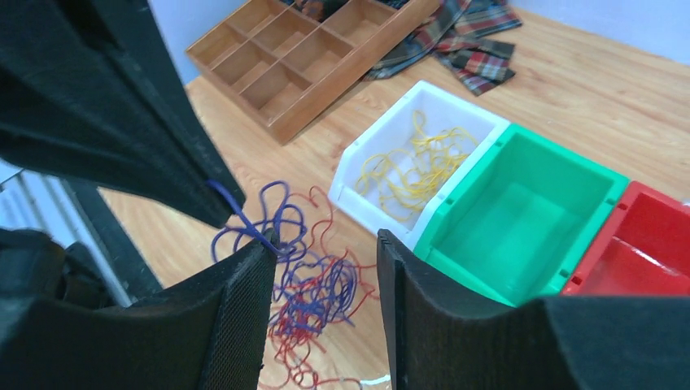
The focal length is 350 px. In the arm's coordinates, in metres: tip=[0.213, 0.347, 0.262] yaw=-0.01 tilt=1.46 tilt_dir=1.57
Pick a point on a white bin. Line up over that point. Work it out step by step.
White bin: at (449, 111)
Where the gripper would land: (368, 349)
Gap right in the image ≈ 0.113 m
Gap up in the image ≈ 0.246 m
Image right, in the arm's axes = (cos(yaw), sin(yaw)) = (cos(-0.01), sin(-0.01)) = (1.000, -0.010)
Image up, in the arm's axes = (-sin(yaw), cos(yaw)) = (0.010, 1.000)
Move = gap right · image right + gap up · image up = 0.113 · (1.000, -0.010) + 0.246 · (0.010, 1.000) = (0.115, 0.245) m
Goal = tip + move = (0.213, 0.347) + (0.115, 0.245) = (0.328, 0.592) m
Distance to move = √(0.115² + 0.245²) = 0.271 m
Lined up before moving (within 0.02 m)? 0.271 ≥ 0.02, so no
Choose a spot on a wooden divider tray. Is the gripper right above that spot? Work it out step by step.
Wooden divider tray: at (283, 61)
Where the gripper would land: (368, 349)
Gap right in the image ≈ -0.105 m
Gap up in the image ≈ 0.390 m
Image right, in the arm's axes = (cos(yaw), sin(yaw)) = (cos(-0.01), sin(-0.01)) = (1.000, -0.010)
Image up, in the arm's axes = (-sin(yaw), cos(yaw)) = (0.010, 1.000)
Move = gap right · image right + gap up · image up = -0.105 · (1.000, -0.010) + 0.390 · (0.010, 1.000) = (-0.101, 0.391) m
Goal = tip + move = (0.213, 0.347) + (-0.101, 0.391) = (0.112, 0.738) m
Distance to move = √((-0.101)² + 0.391²) = 0.404 m
Lined up (within 0.02 m)? 0.404 ≥ 0.02, so no
